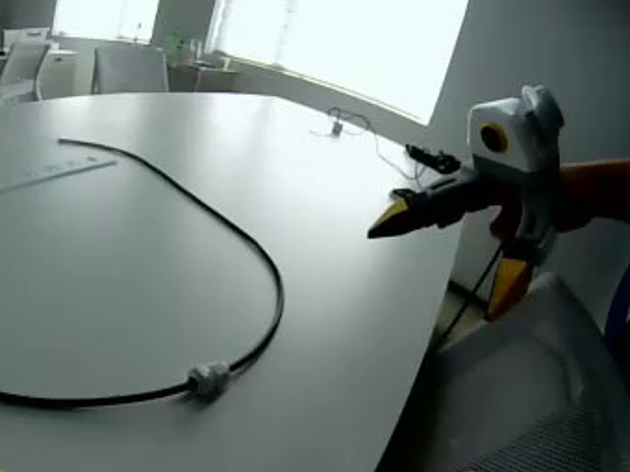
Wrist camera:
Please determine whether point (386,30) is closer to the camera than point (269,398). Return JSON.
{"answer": false}

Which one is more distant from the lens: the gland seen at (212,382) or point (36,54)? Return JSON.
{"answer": "point (36,54)"}

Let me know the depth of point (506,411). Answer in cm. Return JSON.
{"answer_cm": 29.1}

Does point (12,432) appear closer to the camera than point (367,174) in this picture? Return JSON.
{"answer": true}

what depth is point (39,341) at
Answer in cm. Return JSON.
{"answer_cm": 25.2}

